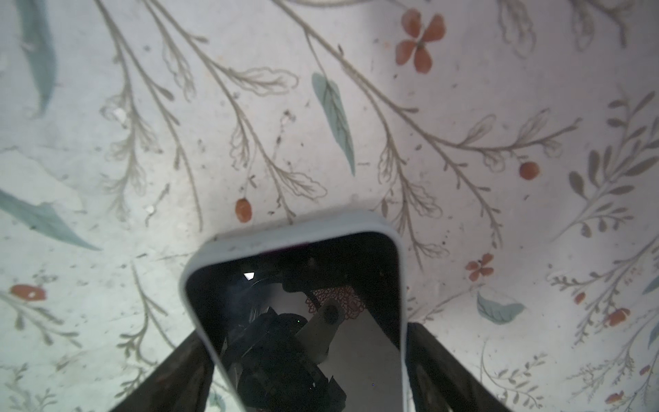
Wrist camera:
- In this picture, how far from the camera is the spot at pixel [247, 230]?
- 77 mm
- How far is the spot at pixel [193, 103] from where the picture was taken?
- 63 mm
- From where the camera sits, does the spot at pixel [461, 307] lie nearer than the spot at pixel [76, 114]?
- No
